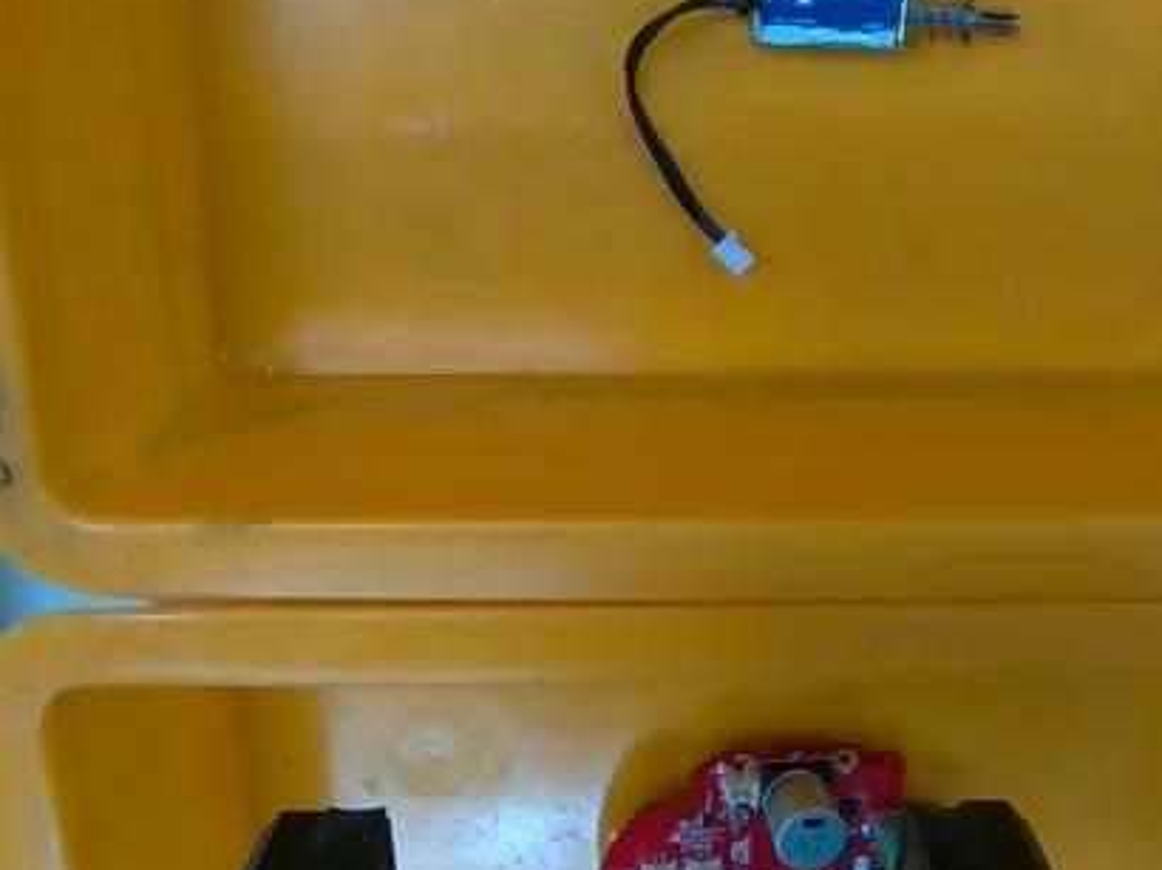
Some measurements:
Q: In the real world, how wide is the grey cylinder seen at column 806, row 826? (Unit: millimeters) Leave out the unit.
A: 15
Q: distance from camera to the grey cylinder seen at column 806, row 826? (Unit: millimeters) Leave out the unit.
A: 242
Q: how long the grey cylinder seen at column 806, row 826 in real life
(Unit: millimeters) Leave out the unit.
A: 21
